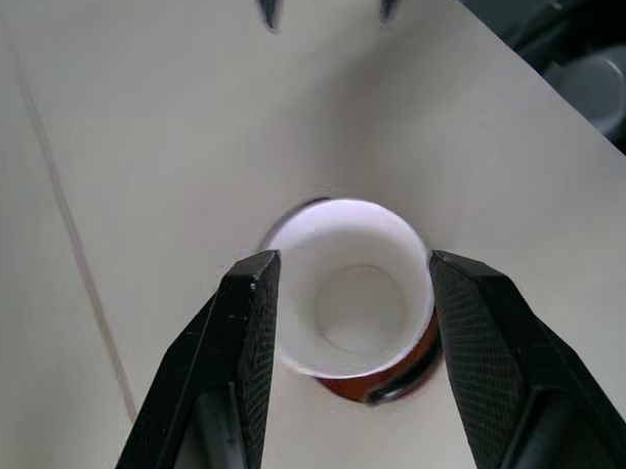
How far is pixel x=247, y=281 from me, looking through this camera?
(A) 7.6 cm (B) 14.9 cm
(A)
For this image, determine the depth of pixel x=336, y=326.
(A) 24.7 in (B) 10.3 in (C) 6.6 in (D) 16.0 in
(B)
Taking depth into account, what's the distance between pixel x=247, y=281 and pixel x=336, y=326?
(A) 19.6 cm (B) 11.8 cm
(A)
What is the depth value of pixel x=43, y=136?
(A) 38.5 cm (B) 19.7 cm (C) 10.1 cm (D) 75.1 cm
(A)
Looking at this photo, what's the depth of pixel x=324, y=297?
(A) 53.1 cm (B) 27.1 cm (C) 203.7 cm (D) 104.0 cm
(B)
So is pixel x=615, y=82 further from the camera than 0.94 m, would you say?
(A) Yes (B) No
(B)
